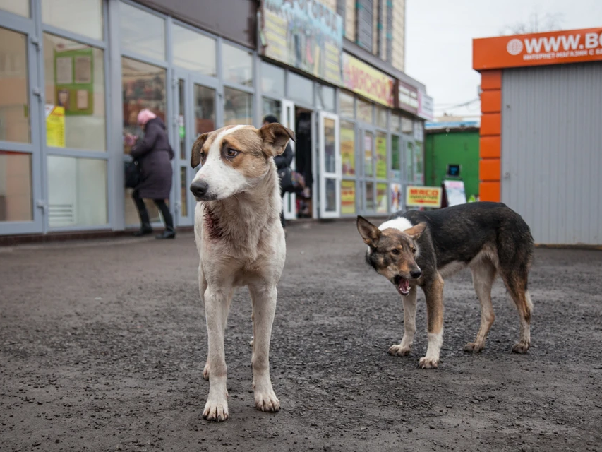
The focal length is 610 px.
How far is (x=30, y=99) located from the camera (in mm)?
9401

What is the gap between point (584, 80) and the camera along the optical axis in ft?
33.6

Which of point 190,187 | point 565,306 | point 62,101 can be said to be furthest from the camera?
point 62,101

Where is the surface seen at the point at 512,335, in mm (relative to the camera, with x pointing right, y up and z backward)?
(1577, -812, -4557)

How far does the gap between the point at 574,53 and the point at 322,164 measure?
865 cm

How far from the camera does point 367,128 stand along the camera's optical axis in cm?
2151

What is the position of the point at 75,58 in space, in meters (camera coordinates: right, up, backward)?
(-3.83, 2.84, -10.30)

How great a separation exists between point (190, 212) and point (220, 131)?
9.95m

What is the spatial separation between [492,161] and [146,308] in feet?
24.3

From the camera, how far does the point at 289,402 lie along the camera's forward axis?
3.03 m

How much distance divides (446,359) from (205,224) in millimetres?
1826

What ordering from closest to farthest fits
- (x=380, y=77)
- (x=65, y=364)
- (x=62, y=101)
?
1. (x=65, y=364)
2. (x=62, y=101)
3. (x=380, y=77)

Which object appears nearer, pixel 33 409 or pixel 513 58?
pixel 33 409

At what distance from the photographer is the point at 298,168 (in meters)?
18.1

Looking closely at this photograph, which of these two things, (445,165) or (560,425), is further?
(445,165)

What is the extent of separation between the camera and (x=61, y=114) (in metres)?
10.1

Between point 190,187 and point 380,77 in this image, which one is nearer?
point 190,187

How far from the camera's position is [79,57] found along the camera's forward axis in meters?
10.4

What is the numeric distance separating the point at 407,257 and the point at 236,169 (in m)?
1.47

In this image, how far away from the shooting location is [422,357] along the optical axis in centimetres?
389

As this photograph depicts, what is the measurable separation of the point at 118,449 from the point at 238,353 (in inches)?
61.4

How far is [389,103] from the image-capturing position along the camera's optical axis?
23.2 metres

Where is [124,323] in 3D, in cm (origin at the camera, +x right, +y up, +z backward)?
(-136, -75, -468)
